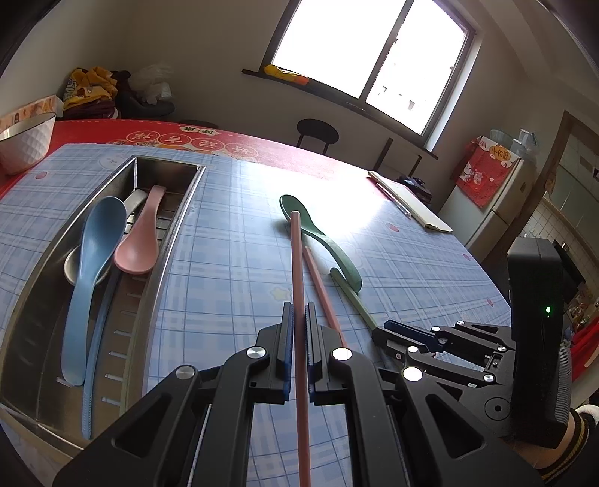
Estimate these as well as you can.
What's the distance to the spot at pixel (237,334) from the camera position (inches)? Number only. 5.8
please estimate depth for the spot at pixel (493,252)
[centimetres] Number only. 150.6
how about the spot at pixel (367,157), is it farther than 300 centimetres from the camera no
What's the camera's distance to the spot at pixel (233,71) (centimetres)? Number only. 89.2
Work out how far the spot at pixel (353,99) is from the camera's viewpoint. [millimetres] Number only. 1233
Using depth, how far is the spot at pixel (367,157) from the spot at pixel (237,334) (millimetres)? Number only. 1534
